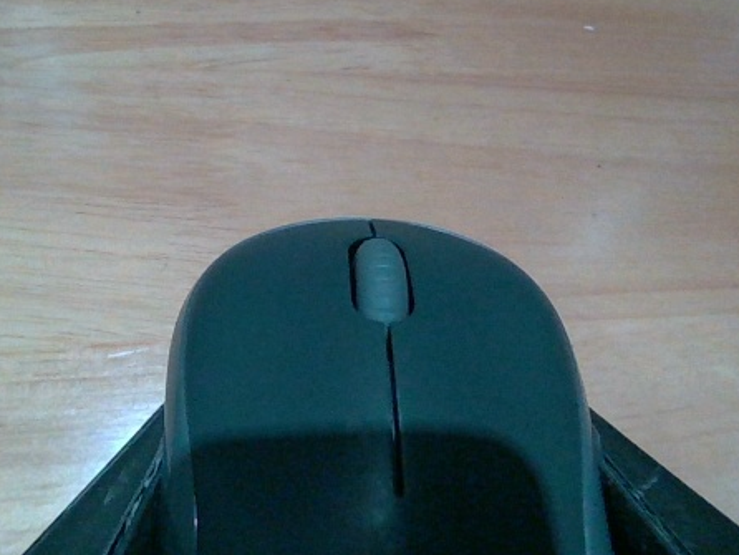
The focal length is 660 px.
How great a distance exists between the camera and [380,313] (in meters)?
0.086

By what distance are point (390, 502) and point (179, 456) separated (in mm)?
25

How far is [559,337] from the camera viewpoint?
9.5 centimetres

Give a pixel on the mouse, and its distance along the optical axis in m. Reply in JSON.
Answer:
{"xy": [388, 449], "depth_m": 0.074}

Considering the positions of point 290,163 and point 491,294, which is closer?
point 491,294

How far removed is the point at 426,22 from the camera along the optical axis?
19.5cm

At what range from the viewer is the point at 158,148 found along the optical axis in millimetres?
147

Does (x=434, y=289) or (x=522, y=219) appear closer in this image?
(x=434, y=289)

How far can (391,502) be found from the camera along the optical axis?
0.071m

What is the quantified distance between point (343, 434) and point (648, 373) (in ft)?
0.289

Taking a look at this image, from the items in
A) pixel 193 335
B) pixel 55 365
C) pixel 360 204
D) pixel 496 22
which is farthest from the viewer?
pixel 496 22

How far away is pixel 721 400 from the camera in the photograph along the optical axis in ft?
0.458

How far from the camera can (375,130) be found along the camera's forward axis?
0.165 meters

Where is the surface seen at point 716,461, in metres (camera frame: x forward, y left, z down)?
(0.132, -0.066, 0.035)

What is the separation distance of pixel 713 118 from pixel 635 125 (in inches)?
1.06

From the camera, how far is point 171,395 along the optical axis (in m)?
0.082

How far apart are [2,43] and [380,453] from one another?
0.477 ft

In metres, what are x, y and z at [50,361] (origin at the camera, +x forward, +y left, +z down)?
(0.113, 0.057, 0.015)
